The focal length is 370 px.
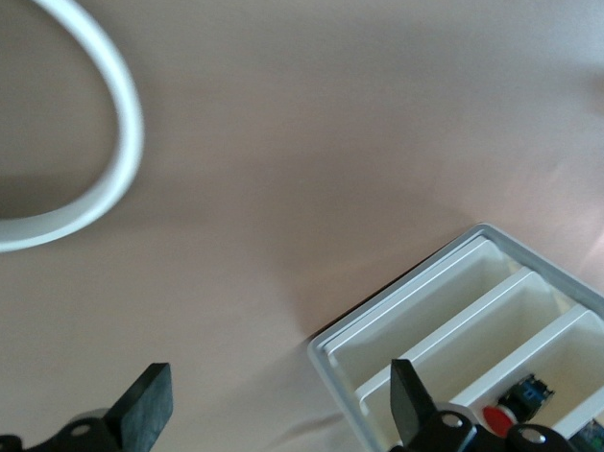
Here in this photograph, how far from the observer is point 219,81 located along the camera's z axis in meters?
0.25

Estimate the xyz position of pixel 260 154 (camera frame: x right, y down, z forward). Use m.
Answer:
(-0.032, -0.056, 0.295)

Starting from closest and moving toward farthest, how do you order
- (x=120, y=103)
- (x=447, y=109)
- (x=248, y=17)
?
(x=120, y=103)
(x=248, y=17)
(x=447, y=109)

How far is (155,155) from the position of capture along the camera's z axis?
26.1cm

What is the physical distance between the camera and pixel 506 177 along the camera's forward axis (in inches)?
17.71

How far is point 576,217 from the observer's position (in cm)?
59.2

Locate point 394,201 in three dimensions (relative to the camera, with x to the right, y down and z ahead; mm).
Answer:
(97, -26, 389)

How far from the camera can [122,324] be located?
32.8cm

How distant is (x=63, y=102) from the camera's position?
0.22 metres

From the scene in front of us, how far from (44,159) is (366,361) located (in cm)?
39.7

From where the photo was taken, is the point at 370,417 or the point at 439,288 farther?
the point at 439,288

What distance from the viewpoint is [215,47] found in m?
0.24

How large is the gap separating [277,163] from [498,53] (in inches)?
9.16

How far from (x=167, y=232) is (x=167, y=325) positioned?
0.11 m

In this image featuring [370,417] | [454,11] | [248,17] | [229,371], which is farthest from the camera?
[229,371]

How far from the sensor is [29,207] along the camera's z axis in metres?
0.24

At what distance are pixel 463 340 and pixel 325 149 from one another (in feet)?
0.93

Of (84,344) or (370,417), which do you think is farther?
(370,417)

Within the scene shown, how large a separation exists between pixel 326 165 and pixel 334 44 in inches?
3.83

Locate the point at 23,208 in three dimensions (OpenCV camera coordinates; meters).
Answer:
(-0.182, -0.011, 0.243)

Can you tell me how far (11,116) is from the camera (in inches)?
8.45

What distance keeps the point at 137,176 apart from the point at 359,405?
1.027 feet

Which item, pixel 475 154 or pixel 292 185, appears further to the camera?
pixel 475 154
